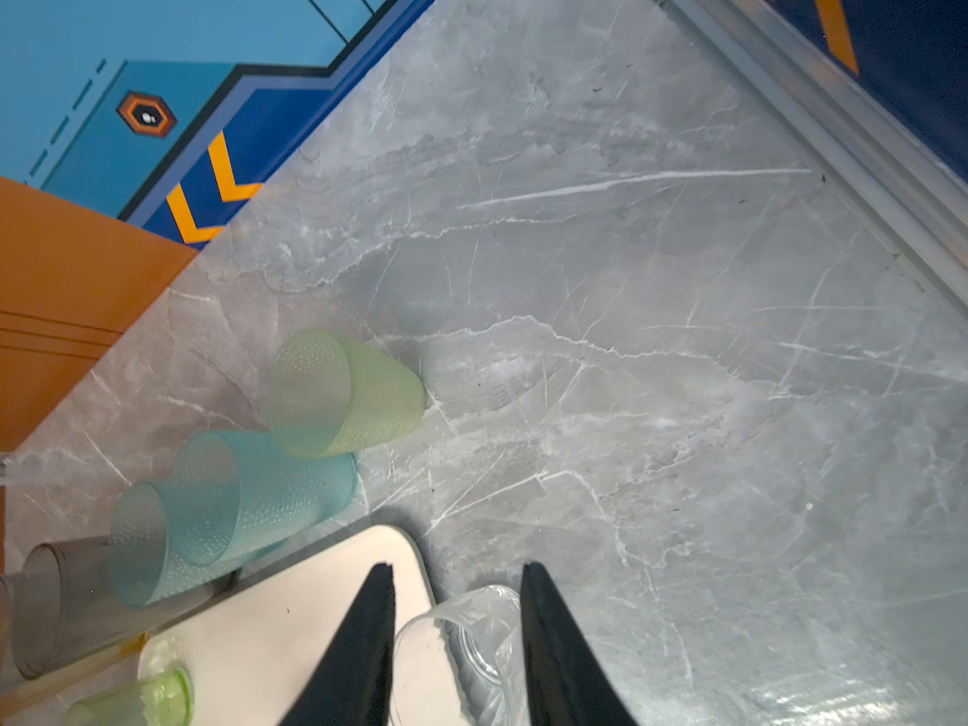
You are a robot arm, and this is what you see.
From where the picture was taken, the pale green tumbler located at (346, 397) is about 24.0 cm away.
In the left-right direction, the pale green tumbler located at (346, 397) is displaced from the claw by 6.7 cm to the left.
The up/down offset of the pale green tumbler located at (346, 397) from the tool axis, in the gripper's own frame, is 4.3 cm down.
